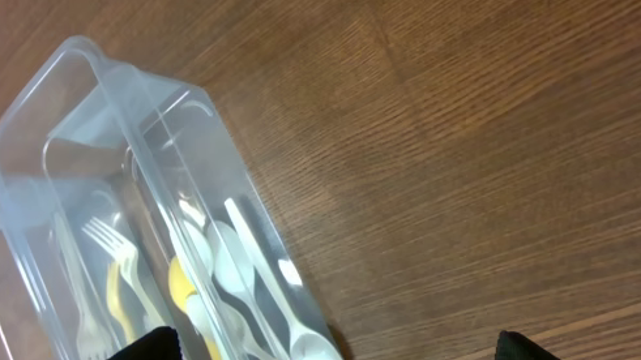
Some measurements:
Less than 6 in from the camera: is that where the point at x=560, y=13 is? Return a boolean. False
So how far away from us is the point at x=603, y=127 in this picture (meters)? That's 0.211 m.
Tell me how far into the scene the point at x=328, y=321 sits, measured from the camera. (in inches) Somewhere near 11.4 in.
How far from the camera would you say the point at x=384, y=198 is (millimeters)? About 267 mm from the camera.
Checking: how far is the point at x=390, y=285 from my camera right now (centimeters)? Estimated at 26.7 cm.
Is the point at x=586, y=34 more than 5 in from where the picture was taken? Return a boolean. True
